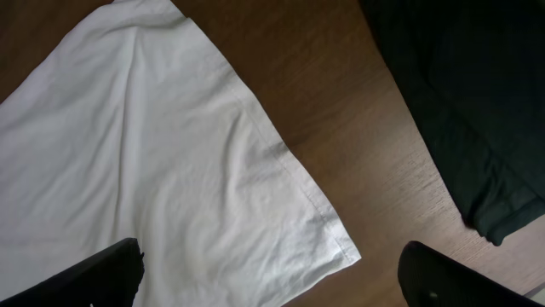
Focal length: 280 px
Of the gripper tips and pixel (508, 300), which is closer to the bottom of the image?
Pixel (508, 300)

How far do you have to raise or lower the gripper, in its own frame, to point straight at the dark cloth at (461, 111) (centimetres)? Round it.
Down 2 cm

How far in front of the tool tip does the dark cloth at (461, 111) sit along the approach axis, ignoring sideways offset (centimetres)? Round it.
26 cm

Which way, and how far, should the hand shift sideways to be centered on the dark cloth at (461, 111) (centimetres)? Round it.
Right 23 cm

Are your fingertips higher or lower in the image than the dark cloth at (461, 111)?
Lower

